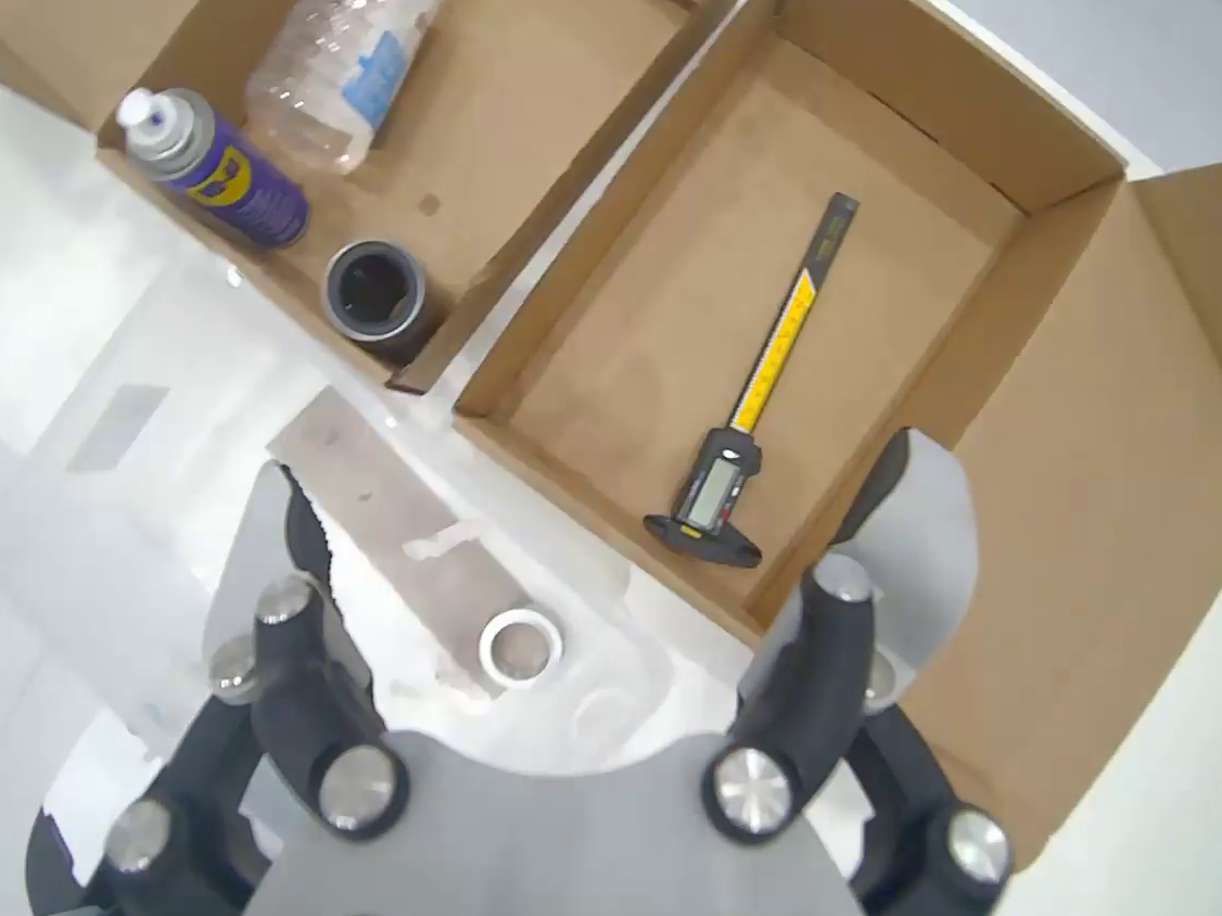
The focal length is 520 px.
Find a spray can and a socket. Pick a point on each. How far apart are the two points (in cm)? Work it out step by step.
Spray can: at (220, 175), depth ≈ 24.4 cm
Socket: at (376, 299), depth ≈ 26.3 cm
Offset across the image ≈ 9.1 cm
Depth offset = 26.3 − 24.4 = 1.9 cm
Distance = √(offset across the image² + depth offset²) = √(9.1² + 1.9²) = 9.3 cm
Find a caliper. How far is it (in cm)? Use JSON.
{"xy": [775, 366], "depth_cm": 30.8}
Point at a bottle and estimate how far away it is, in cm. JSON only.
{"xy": [353, 28], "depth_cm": 26.1}
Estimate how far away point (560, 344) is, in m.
0.32
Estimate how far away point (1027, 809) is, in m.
0.31
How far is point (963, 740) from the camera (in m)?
0.28
